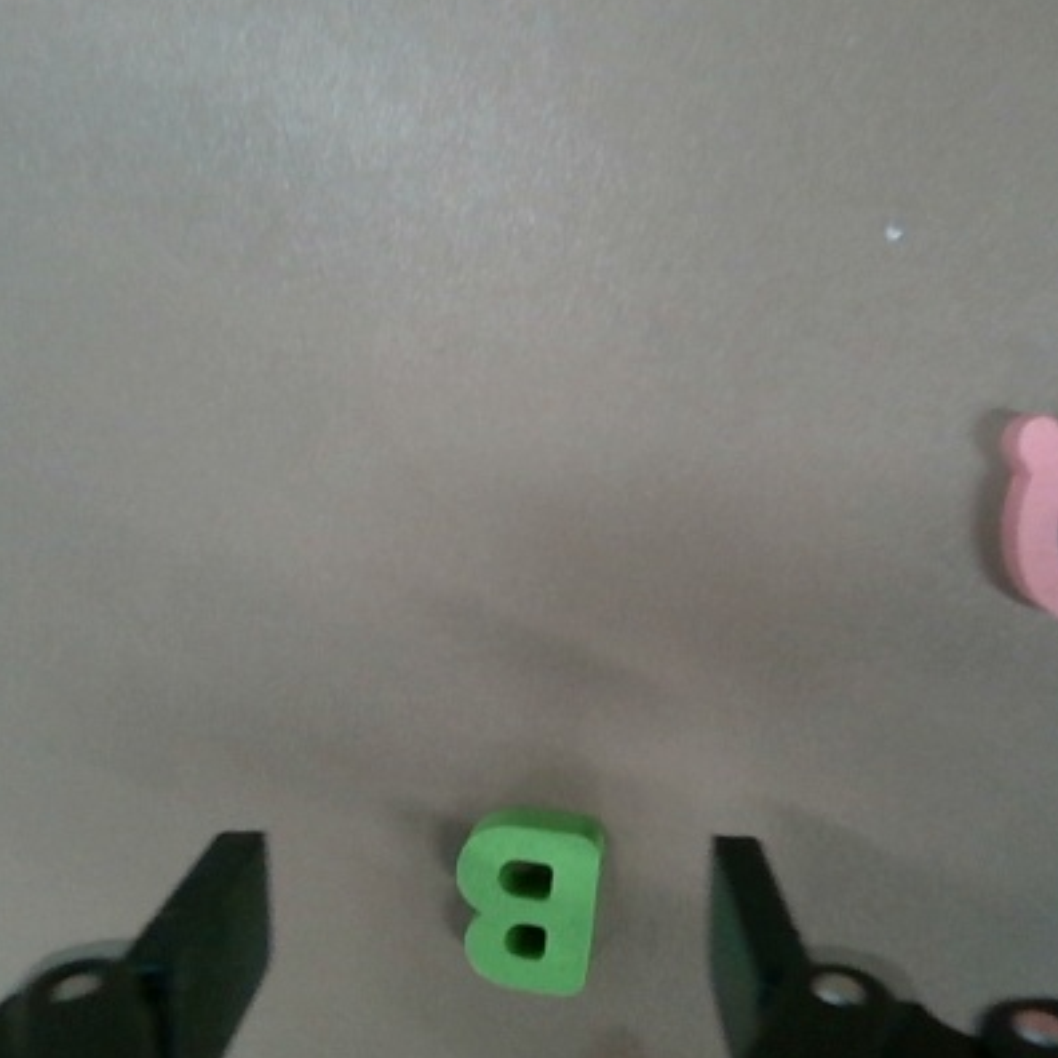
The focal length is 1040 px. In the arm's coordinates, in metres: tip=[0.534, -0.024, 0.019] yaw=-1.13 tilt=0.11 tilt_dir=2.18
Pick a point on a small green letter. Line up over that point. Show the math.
Small green letter: at (527, 861)
Spot straight below the gripper: (504, 864)
Error right in the image ≈ 0.003 m
Error up in the image ≈ -0.001 m
Image right, in the arm's axes = (cos(yaw), sin(yaw)) = (cos(-1.13), sin(-1.13)) = (0.427, -0.904)
Image up, in the arm's axes = (-sin(yaw), cos(yaw)) = (0.904, 0.427)
Move = error right · image right + error up · image up = 0.003 · (0.427, -0.904) + (-0.001) · (0.904, 0.427) = (0.000, -0.003) m
Goal = tip + move = (0.534, -0.024) + (0.000, -0.003) = (0.534, -0.027) m
Distance to move = √(0.000² + (-0.003)²) = 0.003 m
Lined up before moving (within 0.02 m)? 0.003 < 0.02, so yes
